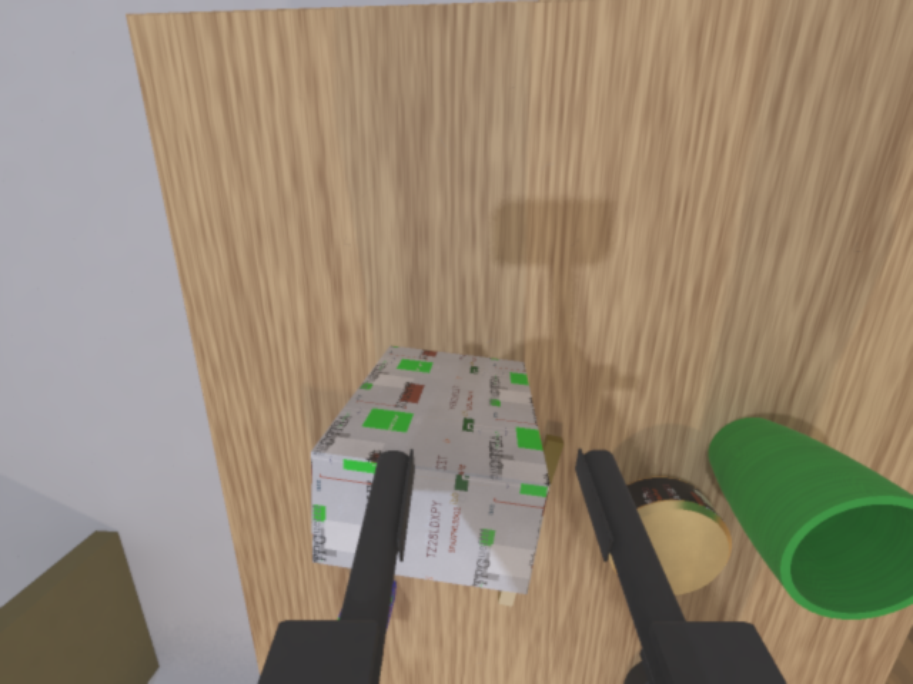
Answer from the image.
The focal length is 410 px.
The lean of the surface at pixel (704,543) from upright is 90 deg.
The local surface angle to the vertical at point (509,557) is 90 deg.
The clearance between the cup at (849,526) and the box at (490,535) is 131 mm.
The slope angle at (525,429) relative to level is 90 deg.
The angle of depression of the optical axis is 72 deg.
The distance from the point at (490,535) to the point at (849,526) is 236 mm.
